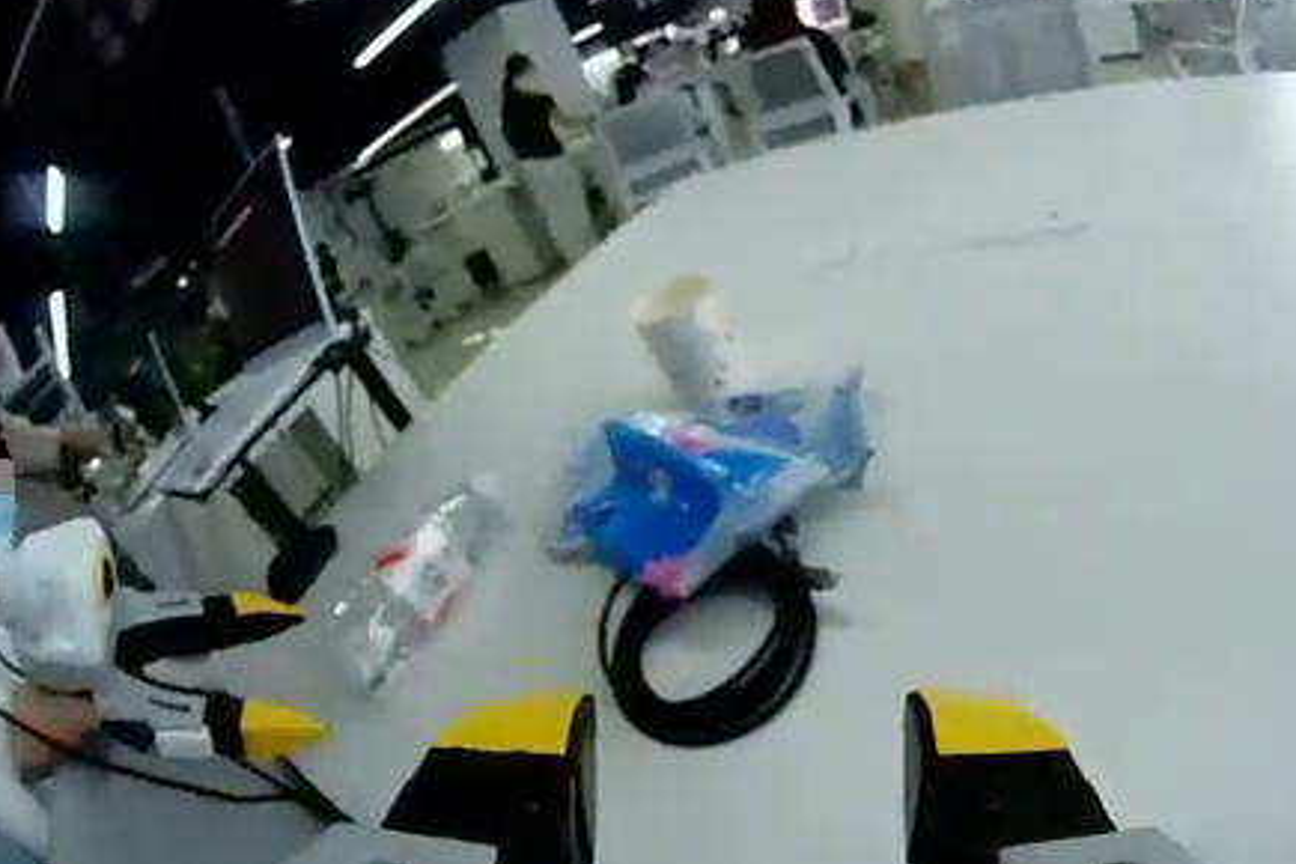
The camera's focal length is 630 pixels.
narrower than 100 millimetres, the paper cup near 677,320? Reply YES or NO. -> YES
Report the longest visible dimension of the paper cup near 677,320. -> 92 millimetres
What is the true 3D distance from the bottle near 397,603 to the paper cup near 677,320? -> 259 millimetres
